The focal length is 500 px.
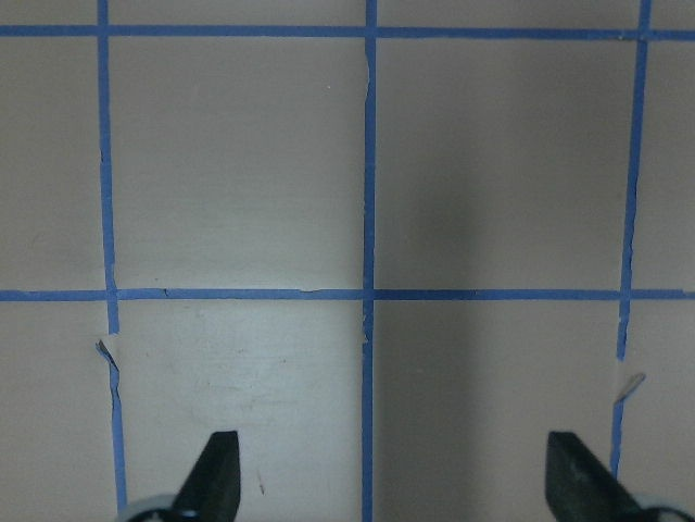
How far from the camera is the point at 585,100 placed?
454 mm

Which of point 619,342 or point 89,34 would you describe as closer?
point 89,34

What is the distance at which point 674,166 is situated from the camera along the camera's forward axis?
0.460 meters

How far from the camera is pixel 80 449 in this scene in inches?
19.18

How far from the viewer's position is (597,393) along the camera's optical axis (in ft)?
1.582

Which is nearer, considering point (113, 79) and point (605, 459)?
point (113, 79)

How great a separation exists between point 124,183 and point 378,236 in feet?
0.781

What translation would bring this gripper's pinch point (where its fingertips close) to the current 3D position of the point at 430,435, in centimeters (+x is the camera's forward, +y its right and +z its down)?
(32.6, 6.4, 11.1)

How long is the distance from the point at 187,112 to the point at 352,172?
0.158 meters

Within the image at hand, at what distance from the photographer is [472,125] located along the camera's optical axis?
1.494ft

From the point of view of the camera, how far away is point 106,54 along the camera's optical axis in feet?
1.468

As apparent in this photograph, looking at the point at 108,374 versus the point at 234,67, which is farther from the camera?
the point at 108,374

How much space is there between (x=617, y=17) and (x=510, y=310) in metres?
0.279

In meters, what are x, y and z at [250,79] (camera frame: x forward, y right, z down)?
(0.450, -0.091, -0.161)

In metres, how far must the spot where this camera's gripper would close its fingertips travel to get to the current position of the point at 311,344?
0.321

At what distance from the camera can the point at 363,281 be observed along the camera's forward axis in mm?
470

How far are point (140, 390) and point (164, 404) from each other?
0.026m

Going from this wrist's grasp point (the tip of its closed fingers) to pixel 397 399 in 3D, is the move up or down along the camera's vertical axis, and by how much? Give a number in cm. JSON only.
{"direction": "down", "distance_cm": 7.5}

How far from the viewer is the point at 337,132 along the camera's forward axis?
455 millimetres

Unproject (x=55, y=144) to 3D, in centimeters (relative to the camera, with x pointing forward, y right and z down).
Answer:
(45.6, -27.0, -10.6)

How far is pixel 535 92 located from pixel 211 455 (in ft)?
1.413

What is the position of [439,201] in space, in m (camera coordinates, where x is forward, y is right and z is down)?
(0.463, 0.080, -0.054)

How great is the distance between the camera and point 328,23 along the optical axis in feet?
1.463

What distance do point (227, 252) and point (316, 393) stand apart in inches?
6.21

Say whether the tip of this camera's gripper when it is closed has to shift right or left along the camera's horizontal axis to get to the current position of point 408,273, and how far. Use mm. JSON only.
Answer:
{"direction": "right", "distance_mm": 41}
